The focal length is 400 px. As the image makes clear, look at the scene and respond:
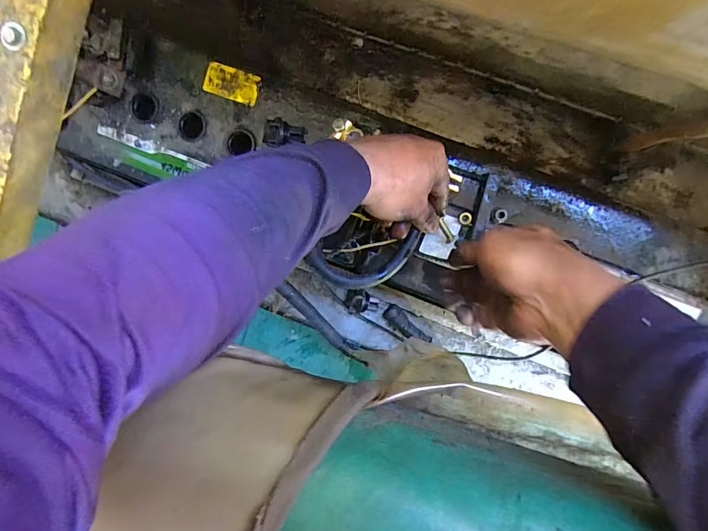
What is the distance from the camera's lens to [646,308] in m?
0.23

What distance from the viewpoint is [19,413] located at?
0.13m

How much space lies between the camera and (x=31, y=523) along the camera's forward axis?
0.12 metres

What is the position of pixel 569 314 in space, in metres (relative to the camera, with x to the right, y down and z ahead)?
(0.132, 0.030, 0.254)

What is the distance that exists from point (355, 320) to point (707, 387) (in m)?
0.38

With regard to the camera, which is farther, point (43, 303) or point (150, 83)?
point (150, 83)

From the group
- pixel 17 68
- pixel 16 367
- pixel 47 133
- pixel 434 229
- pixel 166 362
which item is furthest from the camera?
pixel 434 229

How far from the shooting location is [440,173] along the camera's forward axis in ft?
1.18

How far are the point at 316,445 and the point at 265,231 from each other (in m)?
0.12

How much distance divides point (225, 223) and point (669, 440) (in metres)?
0.23

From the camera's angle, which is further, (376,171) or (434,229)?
(434,229)

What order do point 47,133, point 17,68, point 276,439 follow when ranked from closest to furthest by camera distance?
point 276,439, point 17,68, point 47,133

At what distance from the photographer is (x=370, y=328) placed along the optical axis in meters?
0.53

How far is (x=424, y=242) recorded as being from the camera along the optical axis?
44.3cm

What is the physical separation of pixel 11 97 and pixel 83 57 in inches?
7.27

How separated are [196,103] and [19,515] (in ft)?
1.40

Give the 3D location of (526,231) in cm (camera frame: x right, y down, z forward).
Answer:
(12.4, -2.4, 29.9)

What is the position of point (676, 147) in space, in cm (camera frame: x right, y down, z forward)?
(36.2, -13.2, 47.1)

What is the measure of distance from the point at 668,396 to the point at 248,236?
0.22m

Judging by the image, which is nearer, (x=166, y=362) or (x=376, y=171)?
(x=166, y=362)

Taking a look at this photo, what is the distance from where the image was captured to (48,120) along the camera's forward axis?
298 millimetres

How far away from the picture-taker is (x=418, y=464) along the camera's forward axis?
204mm

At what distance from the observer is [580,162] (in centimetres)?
47.8
